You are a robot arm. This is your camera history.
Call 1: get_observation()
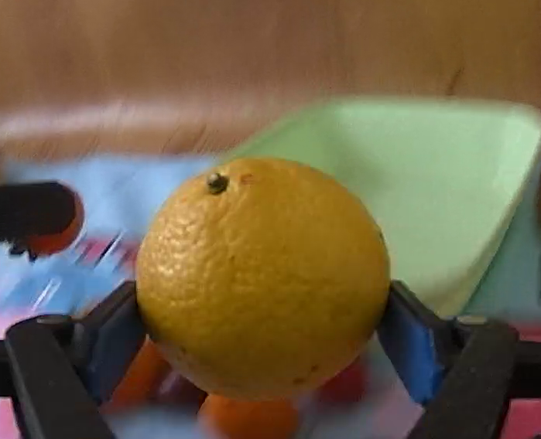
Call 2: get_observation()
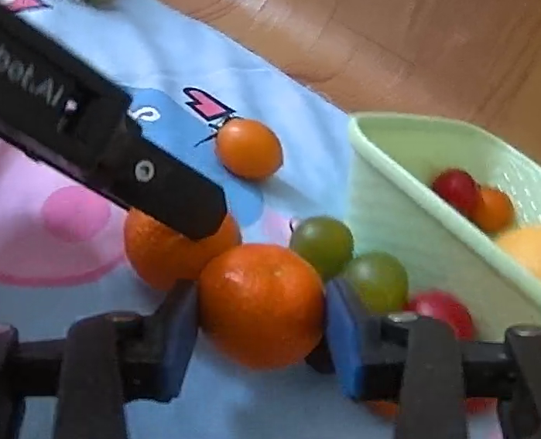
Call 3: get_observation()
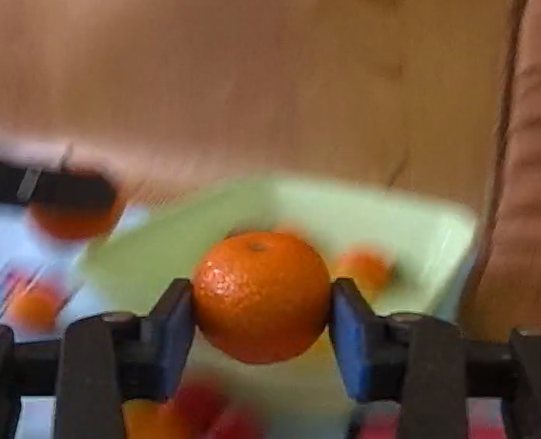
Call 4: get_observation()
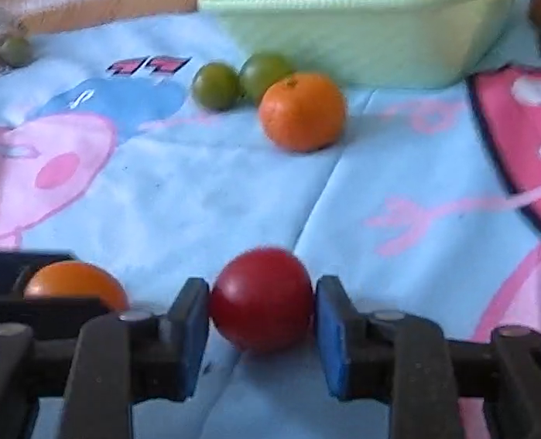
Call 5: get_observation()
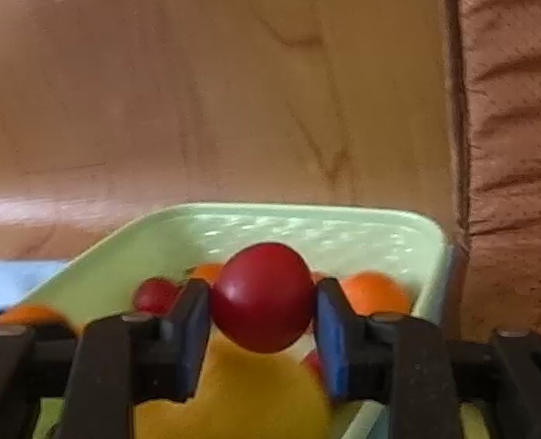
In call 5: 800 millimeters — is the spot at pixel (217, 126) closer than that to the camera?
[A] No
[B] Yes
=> B
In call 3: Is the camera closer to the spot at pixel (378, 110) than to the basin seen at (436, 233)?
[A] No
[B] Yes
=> A
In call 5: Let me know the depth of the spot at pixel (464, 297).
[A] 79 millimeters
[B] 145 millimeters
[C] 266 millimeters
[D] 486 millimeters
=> C
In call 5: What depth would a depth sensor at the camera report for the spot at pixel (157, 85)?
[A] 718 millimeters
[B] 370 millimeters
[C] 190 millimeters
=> B
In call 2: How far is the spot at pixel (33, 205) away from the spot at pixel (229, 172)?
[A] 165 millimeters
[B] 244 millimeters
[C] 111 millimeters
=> C
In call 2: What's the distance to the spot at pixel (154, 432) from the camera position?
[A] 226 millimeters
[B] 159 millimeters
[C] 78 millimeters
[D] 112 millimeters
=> B
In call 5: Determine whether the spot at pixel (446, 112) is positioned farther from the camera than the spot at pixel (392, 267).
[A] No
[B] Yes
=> B
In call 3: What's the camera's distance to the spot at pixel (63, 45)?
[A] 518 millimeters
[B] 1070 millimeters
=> A
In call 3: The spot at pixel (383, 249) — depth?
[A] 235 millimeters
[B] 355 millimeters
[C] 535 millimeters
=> B
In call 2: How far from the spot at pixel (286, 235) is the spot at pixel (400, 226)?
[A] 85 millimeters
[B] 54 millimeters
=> B
